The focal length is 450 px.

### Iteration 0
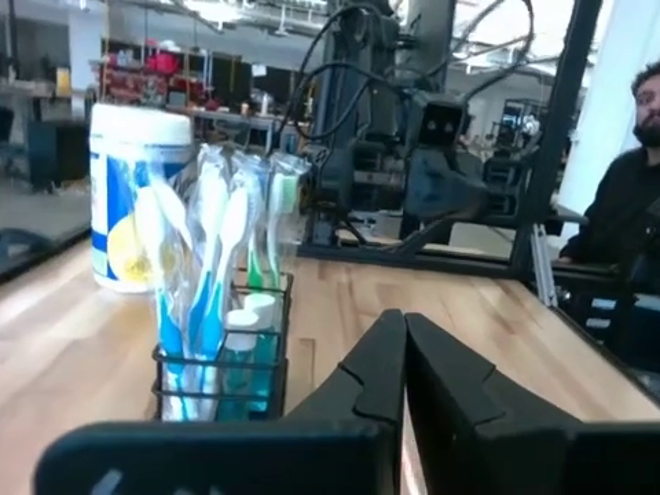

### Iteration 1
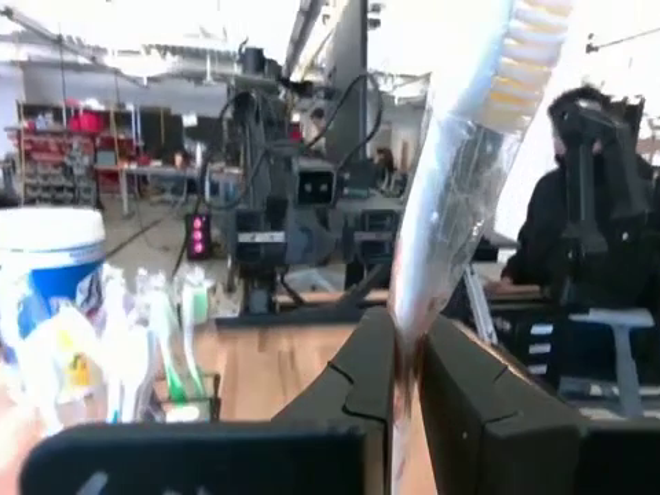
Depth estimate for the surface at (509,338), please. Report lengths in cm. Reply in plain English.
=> Approximately 74.5 cm.
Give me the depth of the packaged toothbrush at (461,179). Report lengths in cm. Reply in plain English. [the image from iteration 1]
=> 8.1 cm or so.
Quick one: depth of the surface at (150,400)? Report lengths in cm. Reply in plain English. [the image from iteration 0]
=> I'd say 35.5 cm.
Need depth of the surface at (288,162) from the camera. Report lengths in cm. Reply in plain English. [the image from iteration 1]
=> It's roughly 54.7 cm from the lens.
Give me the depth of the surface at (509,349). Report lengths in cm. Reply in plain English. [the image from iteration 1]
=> That's 74.5 cm.
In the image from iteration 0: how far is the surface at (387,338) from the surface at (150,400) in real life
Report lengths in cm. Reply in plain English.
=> Around 32.3 cm, point to point.
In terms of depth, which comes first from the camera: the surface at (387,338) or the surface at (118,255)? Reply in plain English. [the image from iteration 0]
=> It looks like the surface at (387,338) is nearer.
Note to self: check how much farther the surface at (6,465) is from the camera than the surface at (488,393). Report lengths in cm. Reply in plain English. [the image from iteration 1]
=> By about 33.5 cm.
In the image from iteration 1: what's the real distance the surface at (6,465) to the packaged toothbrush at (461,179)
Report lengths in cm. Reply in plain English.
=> They're about 48.2 cm apart.
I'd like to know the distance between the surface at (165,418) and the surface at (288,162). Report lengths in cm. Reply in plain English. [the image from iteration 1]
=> That's roughly 33.1 cm.
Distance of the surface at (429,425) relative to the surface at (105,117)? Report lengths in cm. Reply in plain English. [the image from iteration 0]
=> Close to 50.4 cm.
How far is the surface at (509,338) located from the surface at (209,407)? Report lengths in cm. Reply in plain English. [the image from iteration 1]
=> They're about 57.3 cm apart.
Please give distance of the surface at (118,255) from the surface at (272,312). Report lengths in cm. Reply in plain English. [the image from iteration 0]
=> I'd say 27.0 cm.
